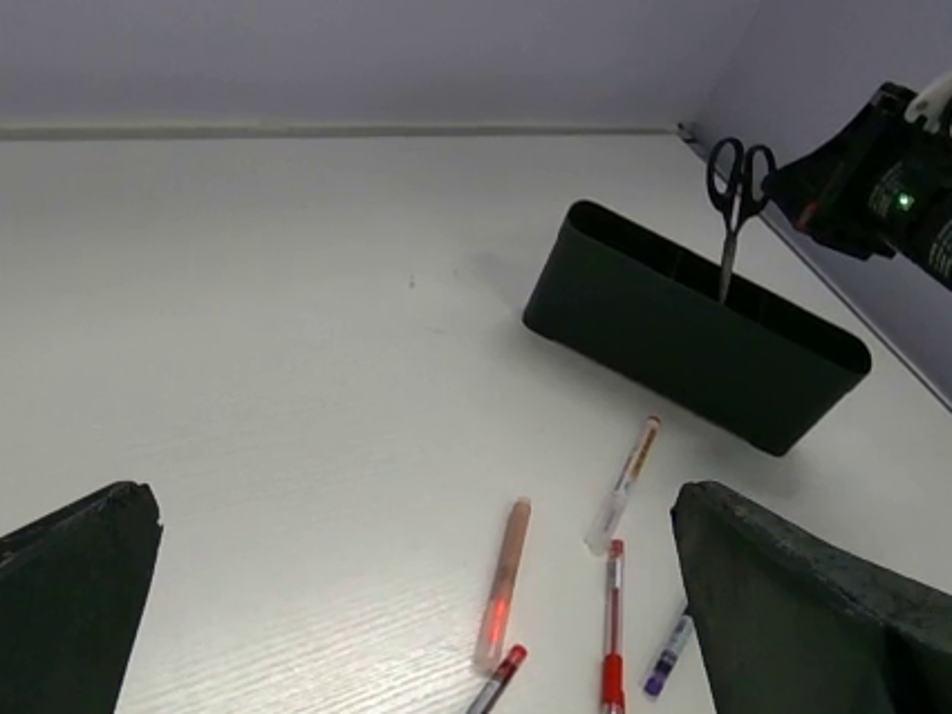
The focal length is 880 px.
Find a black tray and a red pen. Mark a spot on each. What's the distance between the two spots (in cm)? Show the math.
Black tray: pixel (758, 365), depth: about 62.1 cm
Red pen: pixel (612, 668), depth: about 48.7 cm
Gap in the image plane: about 21.6 cm
Depth gap = 62.1 - 48.7 = 13.4 cm
Distance = sqrt(gap in the image plane^2 + depth gap^2) = sqrt(21.6^2 + 13.4^2) = 25.4 cm
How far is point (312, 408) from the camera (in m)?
0.556
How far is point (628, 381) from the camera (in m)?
0.674
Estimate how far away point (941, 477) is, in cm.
72.0
